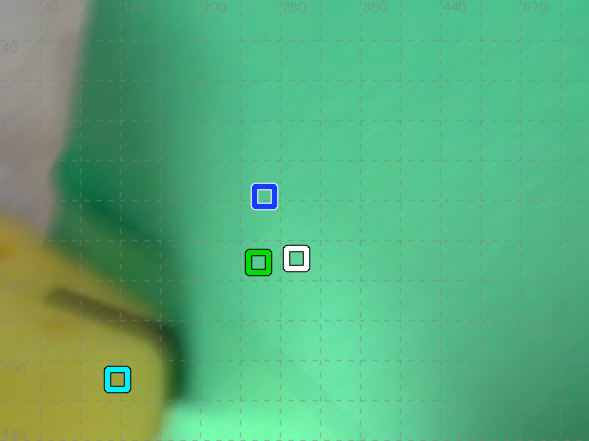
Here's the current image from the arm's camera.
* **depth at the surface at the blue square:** 9.4 centimeters
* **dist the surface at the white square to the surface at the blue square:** 0.8 centimeters
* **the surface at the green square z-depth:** 9.7 centimeters
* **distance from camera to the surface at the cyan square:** 10.2 centimeters
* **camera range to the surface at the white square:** 9.2 centimeters
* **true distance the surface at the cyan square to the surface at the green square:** 2.4 centimeters
